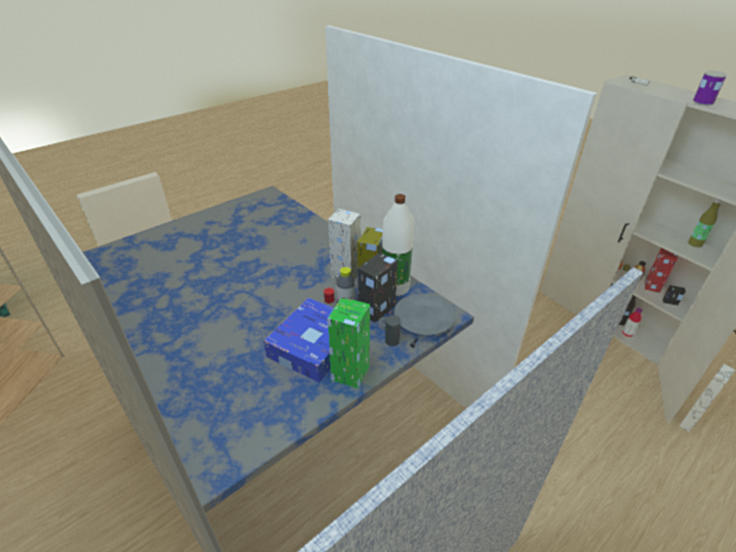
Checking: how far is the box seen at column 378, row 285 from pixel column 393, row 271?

7 centimeters

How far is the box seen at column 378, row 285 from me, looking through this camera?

125 centimeters

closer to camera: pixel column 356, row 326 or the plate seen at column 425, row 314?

pixel column 356, row 326

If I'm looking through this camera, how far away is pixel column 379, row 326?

131 centimeters

